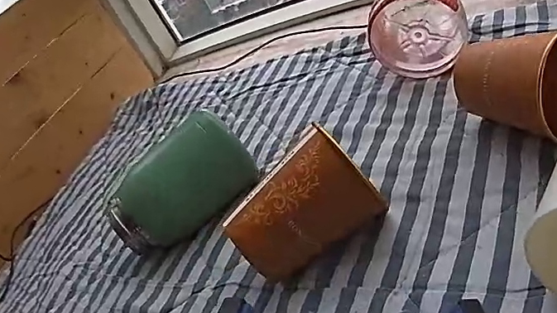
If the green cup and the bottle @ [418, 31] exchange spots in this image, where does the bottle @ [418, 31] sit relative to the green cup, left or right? Left
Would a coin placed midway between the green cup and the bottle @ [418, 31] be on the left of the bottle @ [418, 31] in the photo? Yes
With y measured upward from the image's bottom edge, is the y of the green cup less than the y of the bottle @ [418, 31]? Yes
